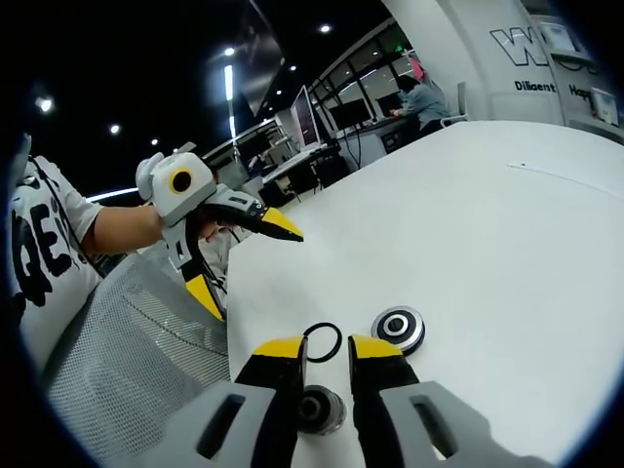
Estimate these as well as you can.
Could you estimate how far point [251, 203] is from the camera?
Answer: 8.6 inches
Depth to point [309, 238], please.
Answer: 14.9 inches
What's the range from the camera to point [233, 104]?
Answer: 120.7 inches
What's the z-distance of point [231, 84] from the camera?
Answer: 86.5 inches
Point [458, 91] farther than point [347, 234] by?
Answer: 37.5 inches
